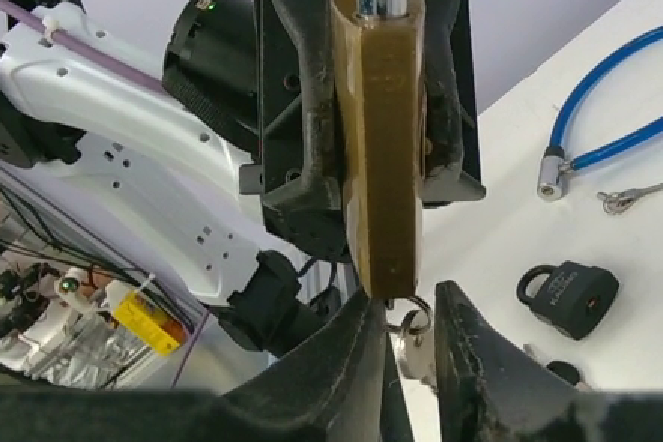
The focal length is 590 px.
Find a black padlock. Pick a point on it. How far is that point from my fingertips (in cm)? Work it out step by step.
Where the fingertips would meet: pixel (410, 292), depth ≈ 14.9 cm
Black padlock: pixel (573, 301), depth ≈ 42.9 cm
Ahead = object depth − fingertip depth = 42.9 − 14.9 = 28.0 cm
Right of the fingertips ≈ 11.8 cm
Down from the fingertips ≈ 4.2 cm
Straight-line distance = √(ahead² + right² + down²) = √(28.0² + 11.8² + 4.2²) = 30.7 cm
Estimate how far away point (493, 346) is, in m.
0.10
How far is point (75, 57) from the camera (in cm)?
35.8
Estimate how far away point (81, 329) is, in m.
1.32
